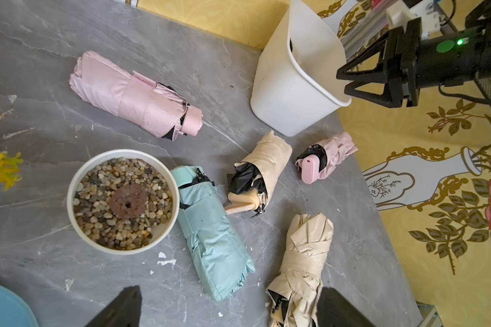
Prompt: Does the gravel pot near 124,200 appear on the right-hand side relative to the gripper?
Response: Nope.

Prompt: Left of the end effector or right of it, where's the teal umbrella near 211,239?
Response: Left.

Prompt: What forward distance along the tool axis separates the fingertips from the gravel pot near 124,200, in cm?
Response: About 10.4 centimetres.

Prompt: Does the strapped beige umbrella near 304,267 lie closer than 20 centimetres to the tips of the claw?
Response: Nope.

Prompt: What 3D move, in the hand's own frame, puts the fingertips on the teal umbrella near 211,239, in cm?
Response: 1.9 centimetres to the left; 8.8 centimetres down; 13.6 centimetres forward.

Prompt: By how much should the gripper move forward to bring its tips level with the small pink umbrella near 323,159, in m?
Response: About 0.332 metres.

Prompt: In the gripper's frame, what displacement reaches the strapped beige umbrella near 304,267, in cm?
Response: 11.6 centimetres to the right; 16.0 centimetres down; 16.0 centimetres forward.

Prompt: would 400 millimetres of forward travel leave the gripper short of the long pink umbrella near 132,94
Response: Nope.

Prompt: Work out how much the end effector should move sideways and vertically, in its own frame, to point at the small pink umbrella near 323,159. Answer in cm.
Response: 19.6 centimetres to the right; 6.5 centimetres down.

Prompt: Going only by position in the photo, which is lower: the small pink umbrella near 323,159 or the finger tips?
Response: The finger tips.

